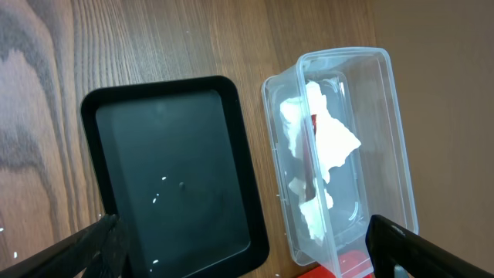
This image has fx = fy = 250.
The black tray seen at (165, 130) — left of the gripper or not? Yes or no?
yes

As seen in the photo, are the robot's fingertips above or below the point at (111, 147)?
In the photo, the robot's fingertips are below the point at (111, 147).

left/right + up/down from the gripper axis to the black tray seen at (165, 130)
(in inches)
It's 4.4 in left and 2.6 in down.

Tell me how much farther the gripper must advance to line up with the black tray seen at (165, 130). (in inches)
That'd be 9.4 in.

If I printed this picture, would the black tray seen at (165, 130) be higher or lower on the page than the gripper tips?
In the picture, the black tray seen at (165, 130) appears higher than the gripper tips.

